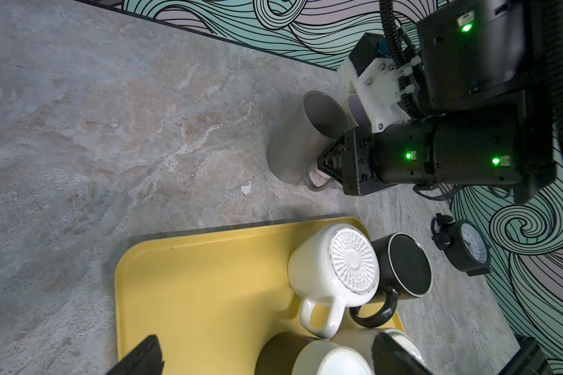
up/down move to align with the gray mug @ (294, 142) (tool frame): up: 2.2 cm
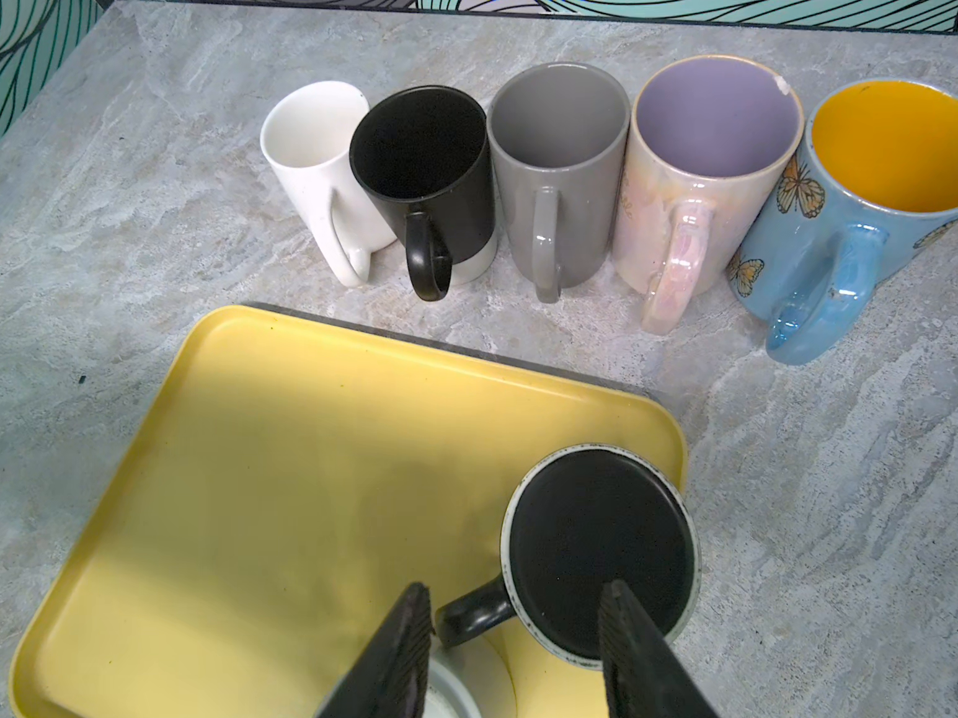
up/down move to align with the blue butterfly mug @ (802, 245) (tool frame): up: 4.0 cm
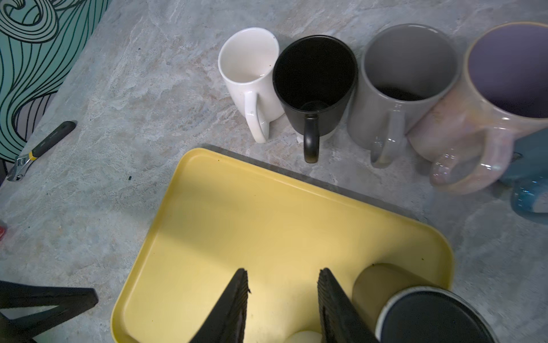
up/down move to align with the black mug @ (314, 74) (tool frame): up: 7.7 cm
